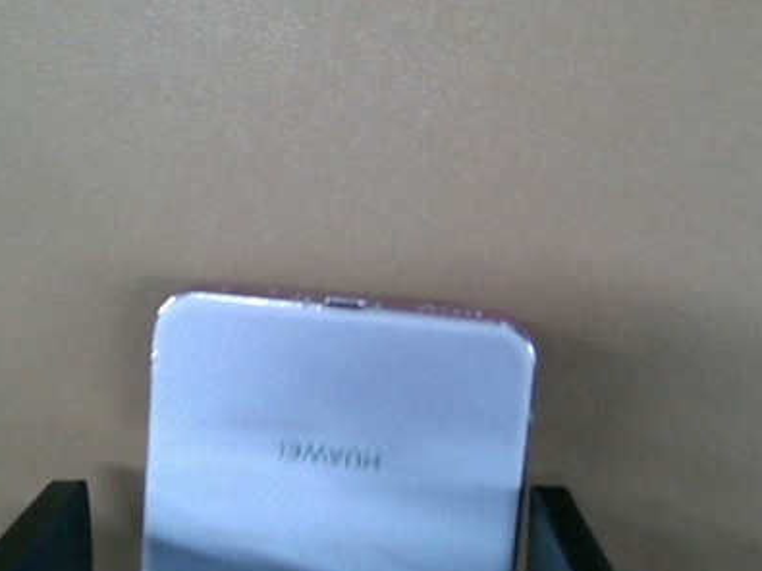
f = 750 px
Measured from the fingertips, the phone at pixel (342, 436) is 3.3 cm away.
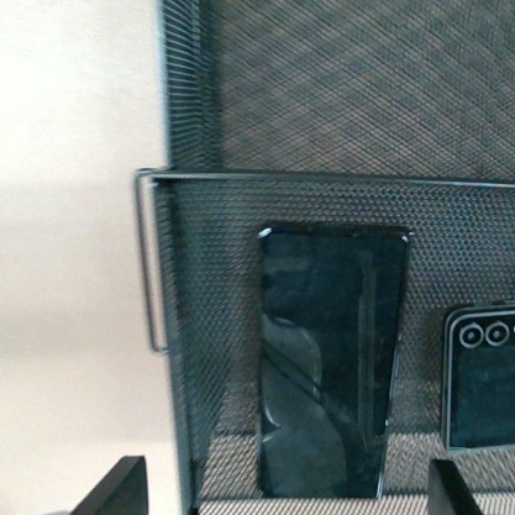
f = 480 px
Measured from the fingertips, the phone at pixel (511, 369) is 13.8 cm away.
